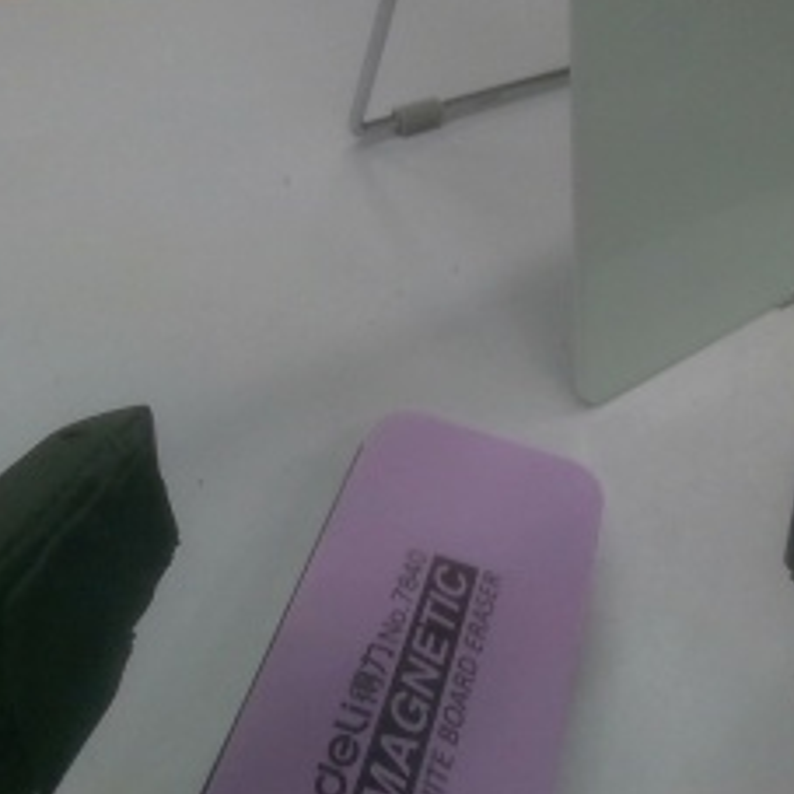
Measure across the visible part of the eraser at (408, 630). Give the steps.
Physical span ~ 5.1 cm
Opposite edges: (288, 610), (574, 659)
Span in pixels = sqrt((574 - 288)**2 + (659 - 610)**2) = 290 px
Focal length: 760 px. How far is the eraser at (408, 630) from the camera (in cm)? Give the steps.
Distance = focal length * physical span / span in pixels = 760 * 5.1 / 290 = 13.4 cm
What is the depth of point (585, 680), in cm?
15.9
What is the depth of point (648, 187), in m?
0.183
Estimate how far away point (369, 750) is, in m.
0.120
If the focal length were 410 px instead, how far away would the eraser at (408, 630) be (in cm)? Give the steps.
Distance = focal length * physical span / span in pixels = 410 * 5.1 / 290 = 7.2 cm
